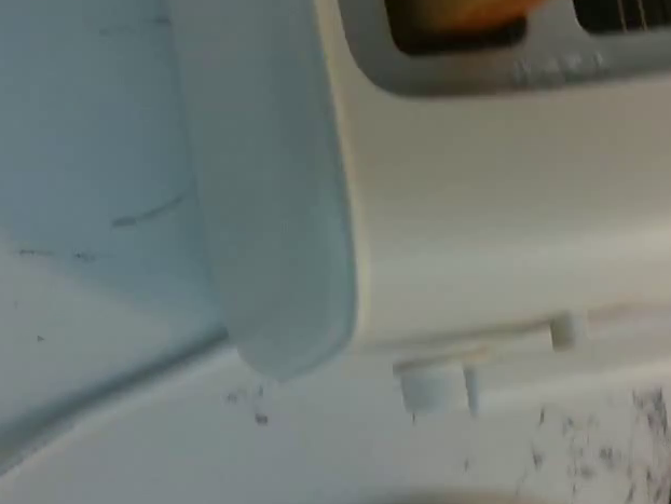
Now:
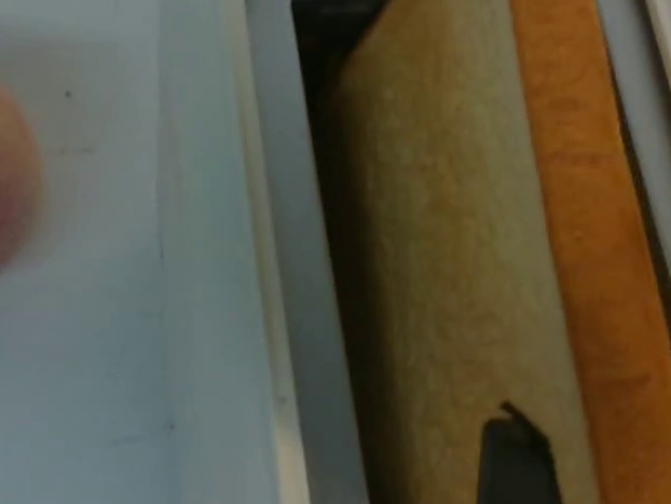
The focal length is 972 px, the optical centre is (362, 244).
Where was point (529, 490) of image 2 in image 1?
on the gripper
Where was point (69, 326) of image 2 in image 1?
out of view
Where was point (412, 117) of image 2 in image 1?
out of view
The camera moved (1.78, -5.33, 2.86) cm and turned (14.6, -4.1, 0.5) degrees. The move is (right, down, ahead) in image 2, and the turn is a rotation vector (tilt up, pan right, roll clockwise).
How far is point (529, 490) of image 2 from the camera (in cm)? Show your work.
In image 1: it moves with the camera, so can't triangulate
Depth ≈ 9.7 cm
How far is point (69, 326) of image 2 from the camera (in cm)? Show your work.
In image 1: out of view, so can't triangulate
Depth ≈ 35.1 cm
